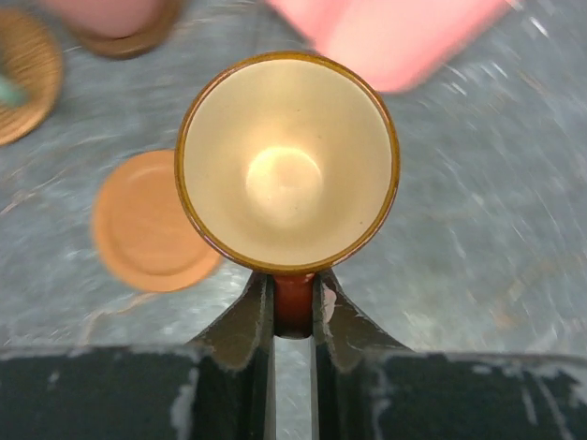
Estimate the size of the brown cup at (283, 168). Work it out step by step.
Physical size ≈ 6.5 cm
Edges: (225, 257), (348, 70)
Apparent size = √((348 − 225)² + (257 − 70)²) = 224 px
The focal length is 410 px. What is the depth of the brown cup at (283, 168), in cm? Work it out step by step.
Depth = focal length × physical size / apparent size = 410 × 6.5 / 224 = 11.9 cm
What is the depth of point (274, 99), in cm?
12.1
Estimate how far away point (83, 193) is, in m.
0.261
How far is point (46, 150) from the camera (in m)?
0.265
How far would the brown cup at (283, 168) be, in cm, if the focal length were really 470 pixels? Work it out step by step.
Depth = focal length × physical size / apparent size = 470 × 6.5 / 224 = 13.6 cm
